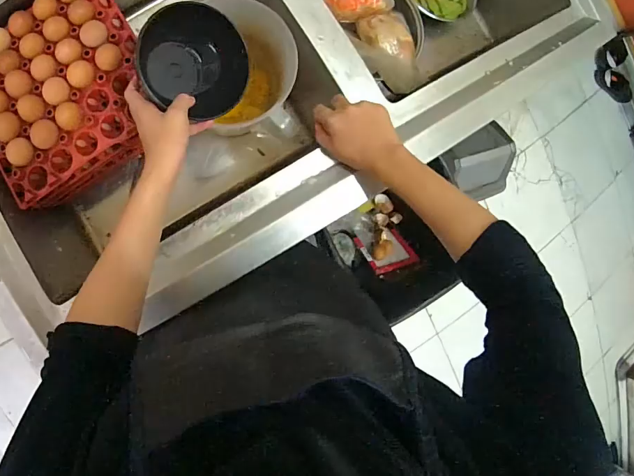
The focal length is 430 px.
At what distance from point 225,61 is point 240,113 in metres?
0.299

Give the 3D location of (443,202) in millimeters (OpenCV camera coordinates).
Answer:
(138, -37, 452)

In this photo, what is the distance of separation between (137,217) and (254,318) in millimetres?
163

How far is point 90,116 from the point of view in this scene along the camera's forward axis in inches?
20.94

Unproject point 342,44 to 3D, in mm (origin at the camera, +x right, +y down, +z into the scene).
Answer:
(43, -265, 551)

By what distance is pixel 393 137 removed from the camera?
1.668ft

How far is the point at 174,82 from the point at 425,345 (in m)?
1.337

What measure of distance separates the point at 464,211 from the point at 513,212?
1325 millimetres

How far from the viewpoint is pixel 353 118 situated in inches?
19.71

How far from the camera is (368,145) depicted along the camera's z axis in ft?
1.632

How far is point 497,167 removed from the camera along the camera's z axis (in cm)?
140.8

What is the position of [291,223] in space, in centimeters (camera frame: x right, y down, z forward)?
(-3.2, -1.9, 54.8)

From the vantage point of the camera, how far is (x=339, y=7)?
685 millimetres

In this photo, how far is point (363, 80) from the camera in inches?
22.17

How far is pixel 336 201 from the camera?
1.831 ft

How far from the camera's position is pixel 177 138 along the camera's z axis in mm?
430
